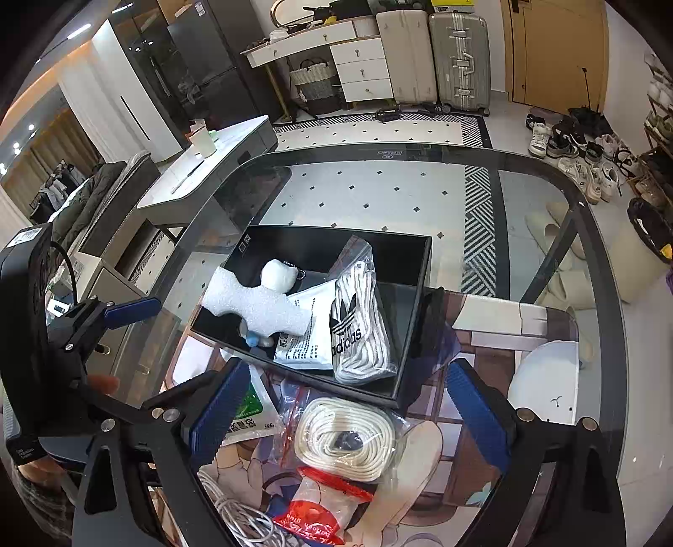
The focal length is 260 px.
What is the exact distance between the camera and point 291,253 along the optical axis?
25.8 centimetres

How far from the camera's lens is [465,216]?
81.8cm

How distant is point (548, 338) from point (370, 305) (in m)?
0.172

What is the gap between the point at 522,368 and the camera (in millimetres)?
179

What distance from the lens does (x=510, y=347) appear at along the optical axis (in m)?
0.192

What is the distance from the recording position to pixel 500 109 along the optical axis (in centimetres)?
124.2

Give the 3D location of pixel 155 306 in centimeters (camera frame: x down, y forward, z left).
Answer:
(1.3, 17.4, 16.5)

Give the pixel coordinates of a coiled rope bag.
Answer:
(349, 437)

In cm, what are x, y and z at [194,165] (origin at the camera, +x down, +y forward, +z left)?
(-54.5, 87.0, 66.5)

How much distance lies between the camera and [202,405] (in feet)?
0.237

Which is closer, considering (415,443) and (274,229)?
(415,443)

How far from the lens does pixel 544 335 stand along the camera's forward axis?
0.187 metres

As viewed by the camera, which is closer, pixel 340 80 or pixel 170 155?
pixel 340 80

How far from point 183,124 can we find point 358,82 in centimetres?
189.2

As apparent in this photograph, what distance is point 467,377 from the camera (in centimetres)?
9.0

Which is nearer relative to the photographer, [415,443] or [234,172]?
[415,443]

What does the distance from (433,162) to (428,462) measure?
0.427m

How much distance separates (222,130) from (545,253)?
5.095 ft
